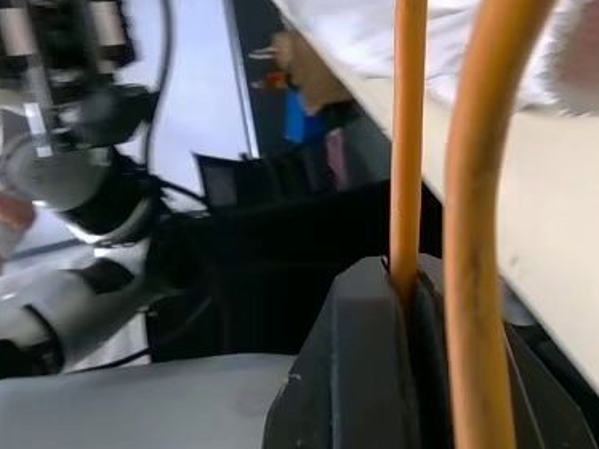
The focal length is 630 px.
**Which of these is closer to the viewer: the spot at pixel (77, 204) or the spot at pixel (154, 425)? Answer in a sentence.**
Comparing how far the spot at pixel (77, 204) and the spot at pixel (154, 425) are from the camera, the nearer is the spot at pixel (154, 425).

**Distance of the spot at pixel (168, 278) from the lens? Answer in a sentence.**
In camera coordinates, the spot at pixel (168, 278) has a depth of 19.2 inches.

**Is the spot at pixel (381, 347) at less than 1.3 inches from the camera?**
no

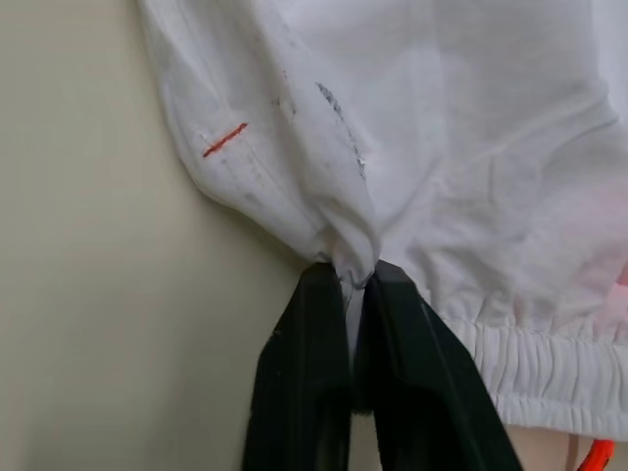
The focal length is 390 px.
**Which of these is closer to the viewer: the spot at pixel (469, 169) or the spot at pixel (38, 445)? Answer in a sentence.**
Comparing how far the spot at pixel (469, 169) and the spot at pixel (38, 445) are from the camera, the nearer is the spot at pixel (38, 445).

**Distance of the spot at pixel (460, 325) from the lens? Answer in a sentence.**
In camera coordinates, the spot at pixel (460, 325) has a depth of 3.8 inches.

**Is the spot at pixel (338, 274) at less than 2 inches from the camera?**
no

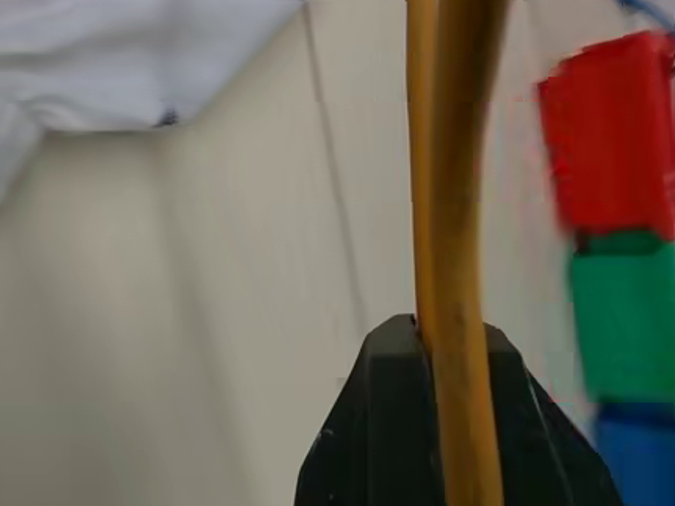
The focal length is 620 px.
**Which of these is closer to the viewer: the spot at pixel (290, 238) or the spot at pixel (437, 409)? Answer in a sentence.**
Comparing how far the spot at pixel (290, 238) and the spot at pixel (437, 409) are from the camera, the nearer is the spot at pixel (437, 409).

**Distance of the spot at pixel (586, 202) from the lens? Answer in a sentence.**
In camera coordinates, the spot at pixel (586, 202) has a depth of 16.1 inches.

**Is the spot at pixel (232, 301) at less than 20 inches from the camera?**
yes

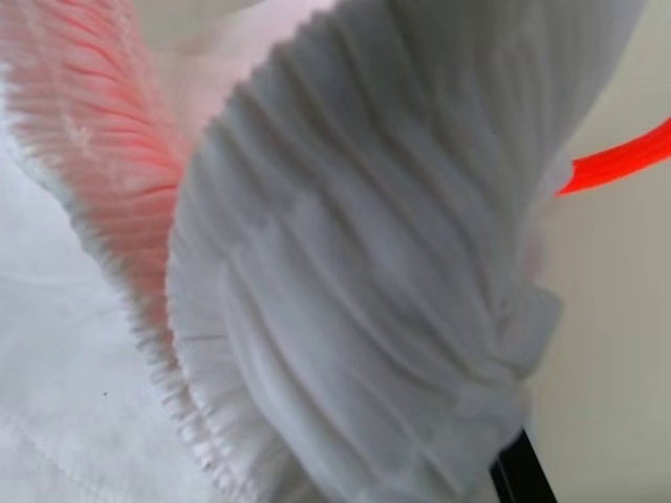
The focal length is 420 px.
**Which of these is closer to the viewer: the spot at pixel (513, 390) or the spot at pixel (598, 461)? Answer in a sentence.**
Comparing how far the spot at pixel (513, 390) and the spot at pixel (598, 461) are from the camera, the nearer is the spot at pixel (513, 390).

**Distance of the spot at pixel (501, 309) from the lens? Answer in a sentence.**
In camera coordinates, the spot at pixel (501, 309) has a depth of 3.3 inches.

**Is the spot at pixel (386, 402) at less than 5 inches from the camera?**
yes

